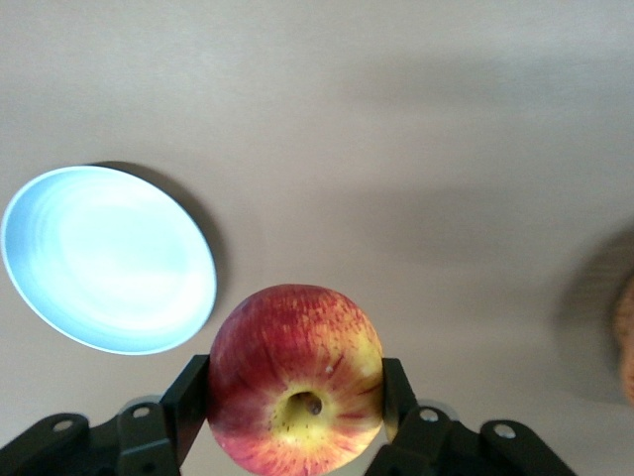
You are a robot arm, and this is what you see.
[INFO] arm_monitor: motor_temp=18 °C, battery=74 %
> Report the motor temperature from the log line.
18 °C
> Work out how far the blue plate at (x=107, y=258) is from the apple at (x=295, y=379).
0.321 m
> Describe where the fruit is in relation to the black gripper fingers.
The apple is between the two black gripper fingers.
> Quick one: depth of the apple at (x=295, y=379)?
0.131 m
> Pick the nearer of the point at (x=311, y=119) and the blue plate at (x=107, y=258).
the point at (x=311, y=119)
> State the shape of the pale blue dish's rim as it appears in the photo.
Oval
> Answer this for the image: the point at (x=273, y=360) closer to the camera than the point at (x=267, y=66)? Write 1 for yes and 0 for no.
1
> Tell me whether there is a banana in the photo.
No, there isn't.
